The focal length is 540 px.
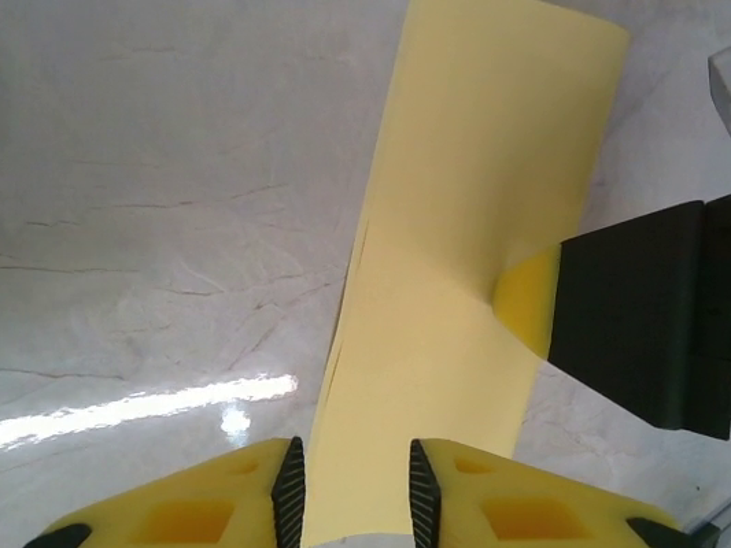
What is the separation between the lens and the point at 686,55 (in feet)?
0.864

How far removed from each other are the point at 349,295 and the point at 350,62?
0.068m

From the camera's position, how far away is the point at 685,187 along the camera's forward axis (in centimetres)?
29.8

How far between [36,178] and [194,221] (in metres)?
0.035

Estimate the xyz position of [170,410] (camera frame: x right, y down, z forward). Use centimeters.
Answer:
(-5.1, 3.5, 13.9)

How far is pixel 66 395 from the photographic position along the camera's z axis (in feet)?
0.399

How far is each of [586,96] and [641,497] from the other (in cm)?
29.8

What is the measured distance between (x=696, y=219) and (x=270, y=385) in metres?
0.124

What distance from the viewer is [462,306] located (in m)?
0.204

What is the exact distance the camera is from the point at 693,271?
14.1 cm

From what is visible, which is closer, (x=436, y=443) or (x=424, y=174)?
(x=436, y=443)

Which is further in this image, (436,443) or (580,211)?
(580,211)

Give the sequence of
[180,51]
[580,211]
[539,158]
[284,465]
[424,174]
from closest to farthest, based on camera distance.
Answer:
[284,465] → [180,51] → [424,174] → [539,158] → [580,211]

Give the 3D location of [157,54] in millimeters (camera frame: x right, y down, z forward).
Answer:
(-46, -48, 115)

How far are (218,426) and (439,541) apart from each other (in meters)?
0.095

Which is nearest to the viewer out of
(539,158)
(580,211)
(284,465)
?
(284,465)

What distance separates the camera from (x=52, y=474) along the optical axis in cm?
12.4

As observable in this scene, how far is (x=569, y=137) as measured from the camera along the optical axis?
0.219 metres

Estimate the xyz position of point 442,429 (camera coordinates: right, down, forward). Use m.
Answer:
(0.030, 0.061, 0.215)

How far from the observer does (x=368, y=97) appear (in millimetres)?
153

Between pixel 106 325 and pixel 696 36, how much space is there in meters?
0.294

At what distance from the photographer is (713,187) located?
1.064 ft

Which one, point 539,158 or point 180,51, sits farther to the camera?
point 539,158
